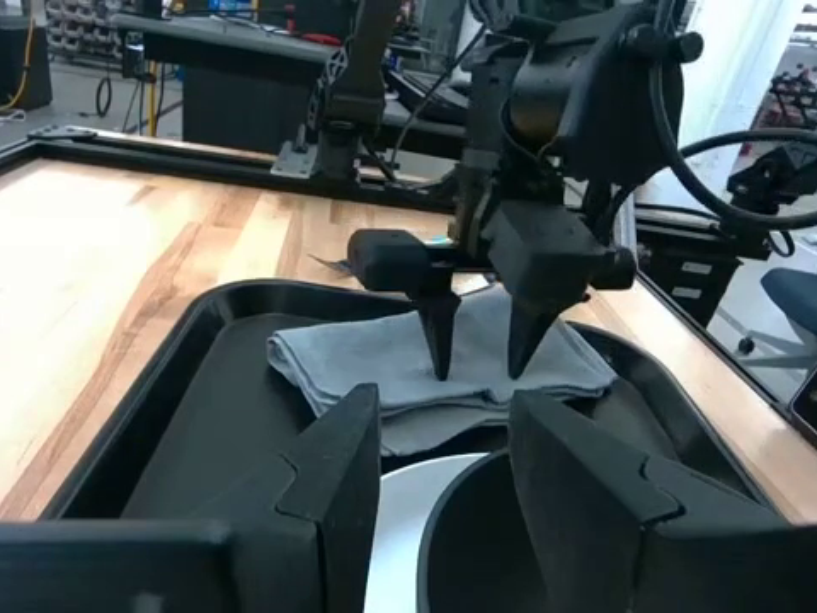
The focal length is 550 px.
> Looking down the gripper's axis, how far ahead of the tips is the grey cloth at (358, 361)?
24.1 centimetres
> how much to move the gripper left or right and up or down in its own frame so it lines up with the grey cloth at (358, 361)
3.7 centimetres to the left, then 10.4 centimetres down
